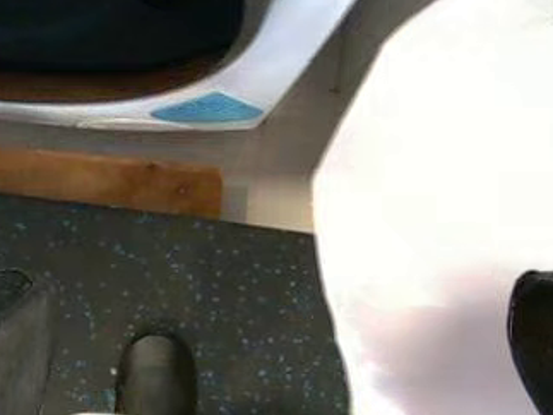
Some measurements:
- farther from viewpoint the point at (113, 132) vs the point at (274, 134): The point at (274, 134).
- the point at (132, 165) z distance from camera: 691 mm.
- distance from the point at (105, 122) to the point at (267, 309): 238 mm.
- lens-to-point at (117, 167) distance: 687 mm.
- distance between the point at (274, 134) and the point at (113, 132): 202 mm.
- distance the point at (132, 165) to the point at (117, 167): 16 mm.
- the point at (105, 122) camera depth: 656 mm.
